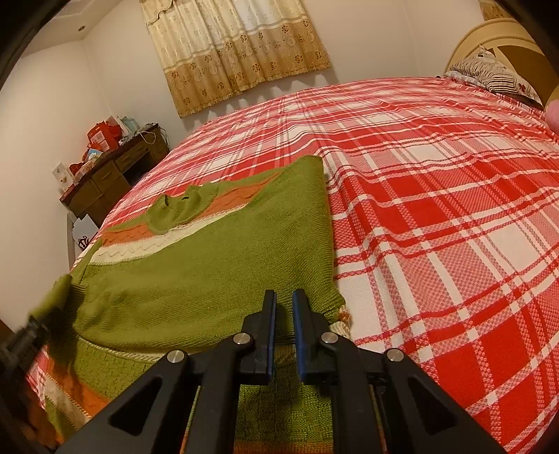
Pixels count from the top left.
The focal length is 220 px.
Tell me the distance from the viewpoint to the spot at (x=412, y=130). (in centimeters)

The depth is 25.7 cm.

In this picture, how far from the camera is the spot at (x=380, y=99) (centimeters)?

About 43.9 cm from the camera.

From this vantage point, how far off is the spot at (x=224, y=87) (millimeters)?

I'd estimate 1573 mm.

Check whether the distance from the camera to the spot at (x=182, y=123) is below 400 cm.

Yes.

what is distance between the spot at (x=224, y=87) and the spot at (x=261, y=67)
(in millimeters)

Roughly 389 mm.

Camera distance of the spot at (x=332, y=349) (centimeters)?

I'd estimate 6.9 cm.

